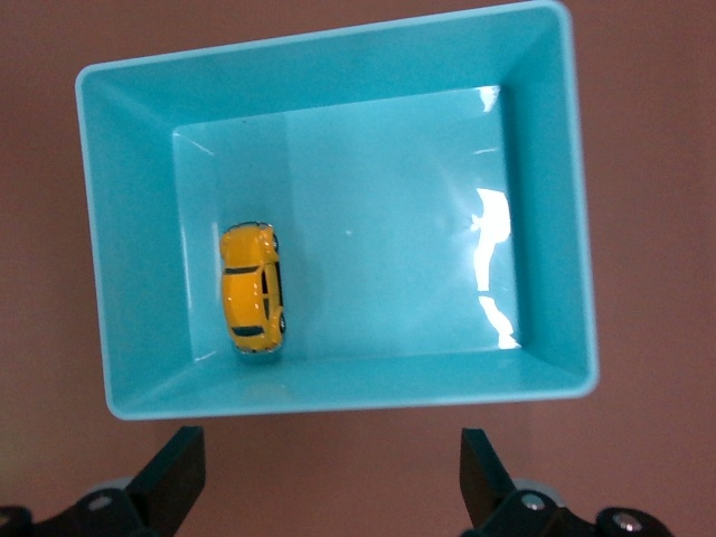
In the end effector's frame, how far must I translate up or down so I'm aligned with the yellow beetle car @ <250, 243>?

Shift 7.0 cm up.

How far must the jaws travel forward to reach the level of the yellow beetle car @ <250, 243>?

Around 19.5 cm to go.

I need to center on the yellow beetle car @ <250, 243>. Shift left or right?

left

